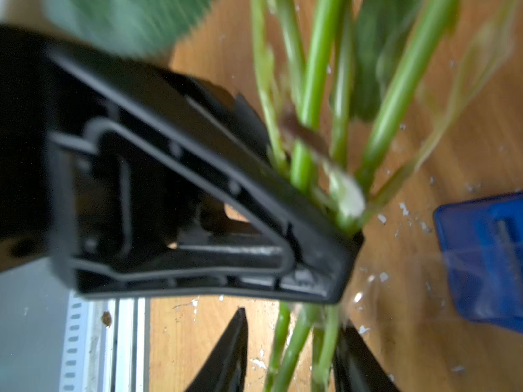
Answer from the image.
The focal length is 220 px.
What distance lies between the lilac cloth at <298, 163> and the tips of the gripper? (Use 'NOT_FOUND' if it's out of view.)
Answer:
NOT_FOUND
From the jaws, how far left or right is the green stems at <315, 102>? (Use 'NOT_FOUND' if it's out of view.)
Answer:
0.8 centimetres to the right.
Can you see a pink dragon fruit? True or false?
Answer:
False.
